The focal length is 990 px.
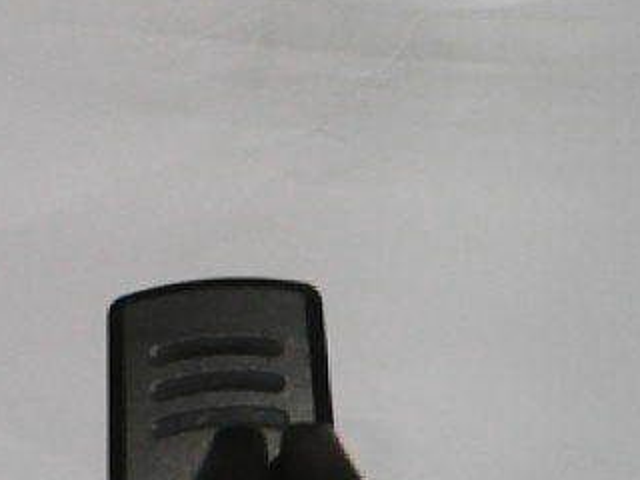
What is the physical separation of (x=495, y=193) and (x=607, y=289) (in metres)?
0.03

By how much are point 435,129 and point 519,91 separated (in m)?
0.02

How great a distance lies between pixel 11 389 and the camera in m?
0.20

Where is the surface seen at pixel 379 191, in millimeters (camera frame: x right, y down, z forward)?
(13, -11, 225)

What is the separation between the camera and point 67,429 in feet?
0.65

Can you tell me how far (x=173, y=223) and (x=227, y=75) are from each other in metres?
0.04

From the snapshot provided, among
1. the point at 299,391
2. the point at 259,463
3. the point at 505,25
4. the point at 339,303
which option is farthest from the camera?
the point at 505,25

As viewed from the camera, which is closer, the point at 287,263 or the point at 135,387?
the point at 135,387

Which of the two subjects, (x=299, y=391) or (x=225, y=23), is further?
(x=225, y=23)

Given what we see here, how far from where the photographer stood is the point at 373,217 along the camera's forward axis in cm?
22.1

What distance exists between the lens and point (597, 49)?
0.25 metres

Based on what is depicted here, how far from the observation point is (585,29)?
0.820 feet

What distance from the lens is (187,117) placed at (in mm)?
236

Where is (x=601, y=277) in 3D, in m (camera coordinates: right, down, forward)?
(0.060, 0.008, 0.214)

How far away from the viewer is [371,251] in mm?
217

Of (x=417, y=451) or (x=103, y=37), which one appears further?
(x=103, y=37)

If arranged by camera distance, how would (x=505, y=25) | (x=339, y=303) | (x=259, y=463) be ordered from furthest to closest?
(x=505, y=25) → (x=339, y=303) → (x=259, y=463)

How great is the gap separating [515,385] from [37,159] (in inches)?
4.71

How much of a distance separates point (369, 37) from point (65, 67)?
76 millimetres

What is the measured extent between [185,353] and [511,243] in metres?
0.08

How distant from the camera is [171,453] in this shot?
17.3 centimetres

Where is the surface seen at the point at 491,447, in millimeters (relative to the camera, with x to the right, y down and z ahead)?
(34, 41, 196)

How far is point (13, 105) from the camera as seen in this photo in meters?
0.24
